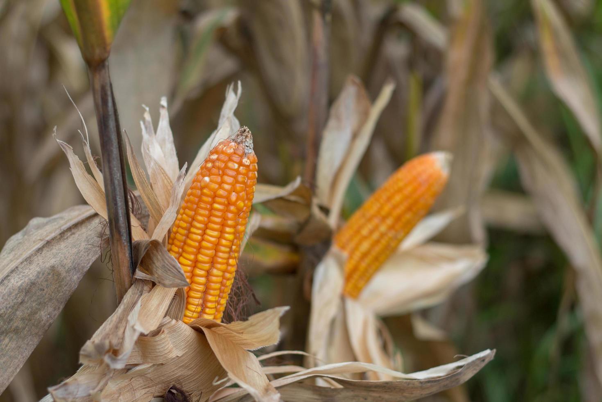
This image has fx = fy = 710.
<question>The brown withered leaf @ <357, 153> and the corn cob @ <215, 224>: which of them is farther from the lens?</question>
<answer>The brown withered leaf, I'd say.</answer>
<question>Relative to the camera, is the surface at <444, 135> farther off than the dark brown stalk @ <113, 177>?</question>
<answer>Yes.</answer>
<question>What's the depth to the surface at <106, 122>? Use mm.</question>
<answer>Roughly 446 mm.</answer>
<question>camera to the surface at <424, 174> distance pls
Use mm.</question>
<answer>Somewhere near 676 mm.</answer>
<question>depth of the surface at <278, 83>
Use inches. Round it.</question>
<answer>37 in from the camera.</answer>
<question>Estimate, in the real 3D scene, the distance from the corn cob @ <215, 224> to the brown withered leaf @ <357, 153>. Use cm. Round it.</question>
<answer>About 23 cm apart.</answer>
